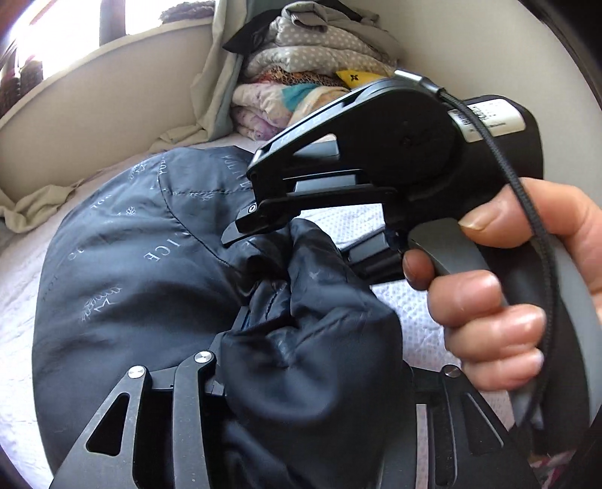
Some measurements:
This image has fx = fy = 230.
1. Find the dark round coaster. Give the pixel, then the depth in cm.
I can't see the dark round coaster here.
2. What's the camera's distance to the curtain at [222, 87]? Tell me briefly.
The curtain at [222, 87] is at a depth of 59.0 cm.
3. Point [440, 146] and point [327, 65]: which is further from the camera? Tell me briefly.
Between point [440, 146] and point [327, 65], the greater distance from the camera belongs to point [327, 65].
